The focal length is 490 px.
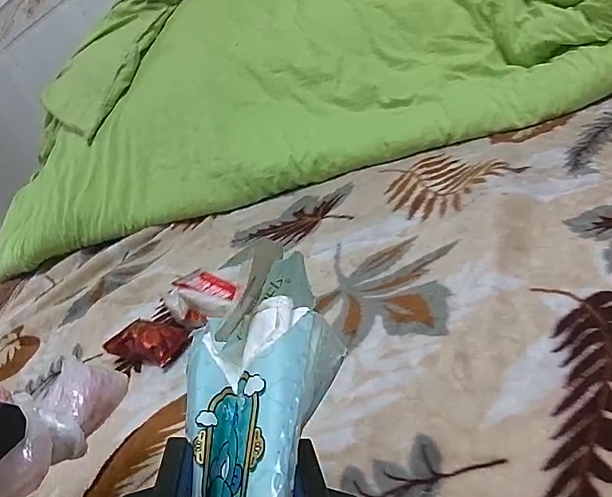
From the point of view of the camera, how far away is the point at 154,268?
56.8 centimetres

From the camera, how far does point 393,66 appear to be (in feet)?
2.141

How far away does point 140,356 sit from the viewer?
1.358ft

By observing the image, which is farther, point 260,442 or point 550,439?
point 550,439

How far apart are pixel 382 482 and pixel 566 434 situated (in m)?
0.099

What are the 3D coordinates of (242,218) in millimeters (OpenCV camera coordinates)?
(-82, -39, 631)

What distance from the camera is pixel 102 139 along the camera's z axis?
729 mm

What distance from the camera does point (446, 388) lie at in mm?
268

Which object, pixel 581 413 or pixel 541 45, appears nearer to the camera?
pixel 581 413

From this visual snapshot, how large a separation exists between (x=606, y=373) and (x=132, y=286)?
48.1cm

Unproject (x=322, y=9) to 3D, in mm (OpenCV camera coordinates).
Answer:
(37, -377, 709)

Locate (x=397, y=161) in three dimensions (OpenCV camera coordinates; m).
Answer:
(0.113, -0.107, 0.588)

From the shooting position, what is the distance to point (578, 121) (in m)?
0.513

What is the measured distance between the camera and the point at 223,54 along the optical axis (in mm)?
713

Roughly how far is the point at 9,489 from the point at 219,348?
0.132m

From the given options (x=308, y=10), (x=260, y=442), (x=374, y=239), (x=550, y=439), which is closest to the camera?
(x=260, y=442)

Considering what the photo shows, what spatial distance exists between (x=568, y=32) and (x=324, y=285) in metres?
0.493

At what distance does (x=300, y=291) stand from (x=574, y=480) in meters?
0.167

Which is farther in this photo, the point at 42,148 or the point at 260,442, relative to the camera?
the point at 42,148

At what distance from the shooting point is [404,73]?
25.32 inches

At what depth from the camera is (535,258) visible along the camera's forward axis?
337mm

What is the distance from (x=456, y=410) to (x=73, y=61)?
91.2 cm

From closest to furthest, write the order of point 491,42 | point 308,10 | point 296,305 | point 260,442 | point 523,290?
point 260,442 → point 296,305 → point 523,290 → point 491,42 → point 308,10
